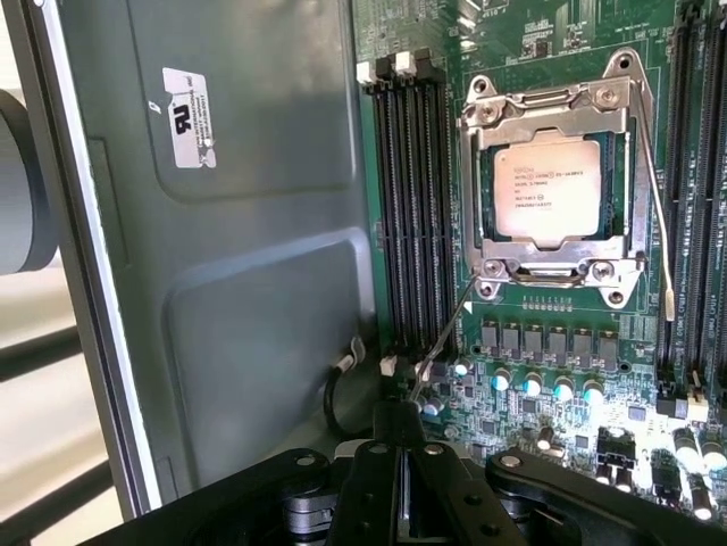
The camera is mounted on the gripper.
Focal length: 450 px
- the white sticker at x=187, y=114 / the green motherboard at x=534, y=377 distance: 19 cm
- the cpu at x=548, y=188 / the spot at pixel x=649, y=491 distance: 15 cm
- the spot at pixel x=131, y=200 / the spot at pixel x=528, y=236 distance: 16 cm
- the spot at pixel x=662, y=80 / the spot at pixel x=107, y=321 distance: 21 cm
- the spot at pixel x=404, y=247 / the spot at pixel x=34, y=166 distance: 22 cm
- distance from camera to the white sticker at x=187, y=114: 15 cm
- camera depth of the green motherboard at x=534, y=377: 22 cm
- camera-to-cpu at x=548, y=188 distance: 19 cm
